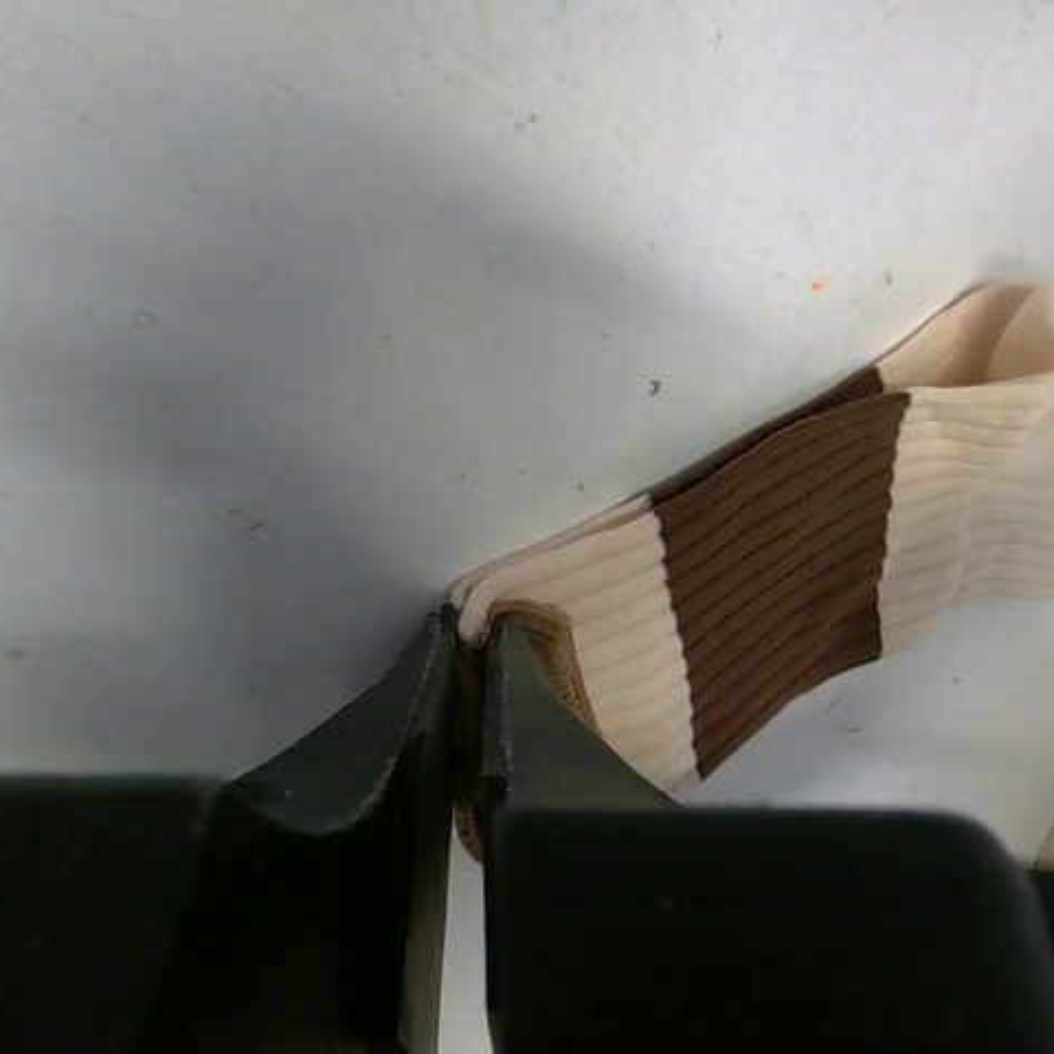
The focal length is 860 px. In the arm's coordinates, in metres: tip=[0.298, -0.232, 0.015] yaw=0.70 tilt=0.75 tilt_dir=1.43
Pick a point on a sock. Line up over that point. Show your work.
Sock: at (1013, 455)
Where the gripper would land: (458, 620)
Offset right in the image ≈ 0.145 m
Offset up in the image ≈ 0.011 m
Image right, in the arm's axes = (cos(yaw), sin(yaw)) = (cos(0.70), sin(0.70)) = (0.765, 0.644)
Image up, in the arm's axes = (-sin(yaw), cos(yaw)) = (-0.644, 0.765)
Move = offset right × image right + offset up × image up = 0.145 × (0.765, 0.644) + 0.011 × (-0.644, 0.765) = (0.104, 0.102) m
New position = tip + move = (0.298, -0.232) + (0.104, 0.102) = (0.402, -0.130) m
Length of the move = √(0.104² + 0.102²) = 0.146 m
Lined up already (within 0.02 m)? 0.146 ≥ 0.02, so no
